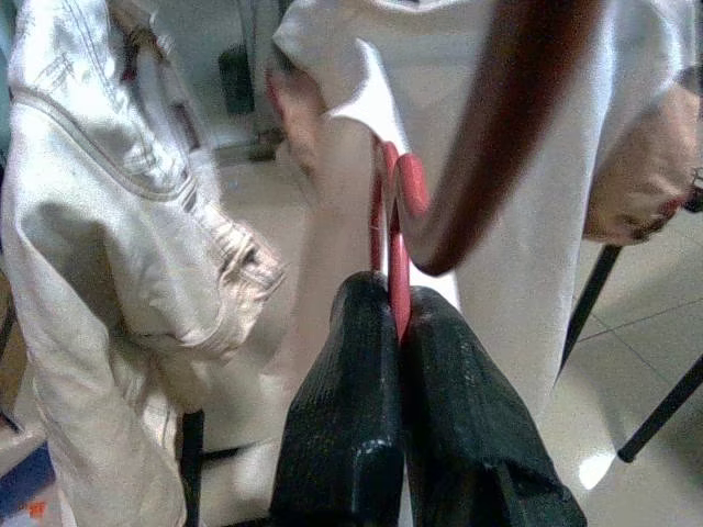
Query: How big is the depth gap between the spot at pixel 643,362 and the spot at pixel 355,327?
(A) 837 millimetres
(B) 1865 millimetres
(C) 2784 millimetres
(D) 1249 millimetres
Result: (A) 837 millimetres
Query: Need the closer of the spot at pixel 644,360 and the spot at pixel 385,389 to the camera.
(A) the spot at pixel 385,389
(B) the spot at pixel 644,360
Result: (A) the spot at pixel 385,389
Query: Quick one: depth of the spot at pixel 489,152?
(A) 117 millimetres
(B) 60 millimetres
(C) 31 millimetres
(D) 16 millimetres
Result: (B) 60 millimetres
